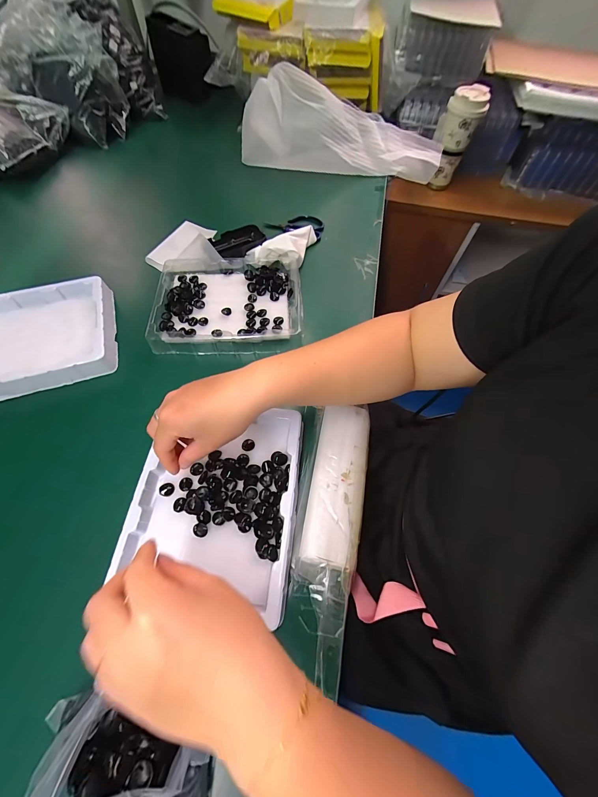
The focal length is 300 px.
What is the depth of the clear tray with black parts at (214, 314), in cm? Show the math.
Endpoints: (152, 307), (303, 313)
True span ≈ 23.6 cm
Apparent span = √((303 - 152)² + (313 - 307)²) = 151 px
Distance = focal length · true span / apparent span = 300 · 23.6 / 151 = 46.9 cm
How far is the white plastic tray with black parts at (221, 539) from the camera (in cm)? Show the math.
Endpoints: (296, 410), (241, 594)
True span ≈ 21.4 cm
Apparent span = √((296 - 241)² + (594 - 410)²) = 192 px
Distance = focal length · true span / apparent span = 300 · 21.4 / 192 = 33.4 cm
